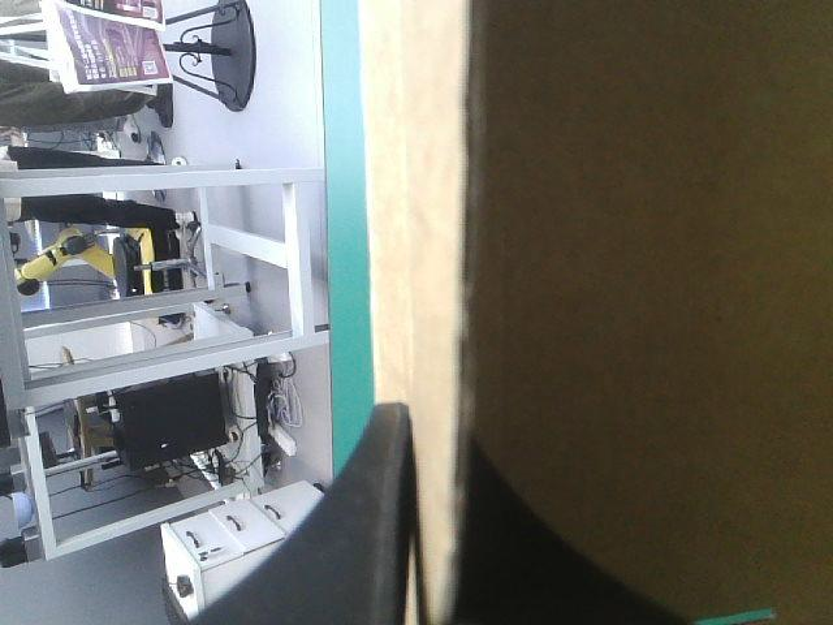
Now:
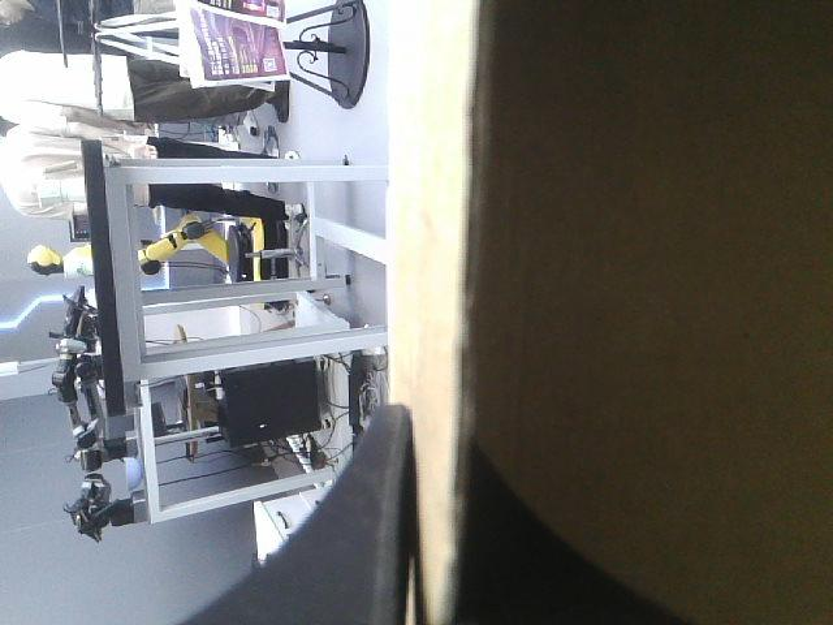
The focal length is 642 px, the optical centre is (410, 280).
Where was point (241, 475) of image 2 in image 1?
[143, 499]
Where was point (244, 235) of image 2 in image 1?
[131, 247]
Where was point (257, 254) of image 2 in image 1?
[146, 266]
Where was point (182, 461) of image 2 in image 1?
[77, 491]
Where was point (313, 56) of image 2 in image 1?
[196, 58]
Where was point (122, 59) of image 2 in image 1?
out of view
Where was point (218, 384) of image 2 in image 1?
[112, 406]
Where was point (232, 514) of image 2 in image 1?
[135, 542]
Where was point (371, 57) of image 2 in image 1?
[258, 59]
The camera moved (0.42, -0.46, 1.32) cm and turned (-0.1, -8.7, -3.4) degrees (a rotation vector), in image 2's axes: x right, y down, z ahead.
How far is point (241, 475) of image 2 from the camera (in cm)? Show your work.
Same point in image 1: (143, 499)
Lens distortion: small
With the camera's turn undone = (143, 499) rotated by (0.1, 8.7, 3.4) degrees = (240, 474)
Disparity in x = 240 - 241 = -1 px, too small to triangulate
Depth ≈ 296.7 cm
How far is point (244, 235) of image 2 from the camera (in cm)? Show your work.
Same point in image 1: (131, 247)
Lens distortion: small
With the camera's turn undone = (131, 247) rotated by (0.1, 8.7, 3.4) degrees = (243, 235)
Disparity in x = 243 - 244 = -1 px, too small to triangulate
Depth ≈ 338.0 cm
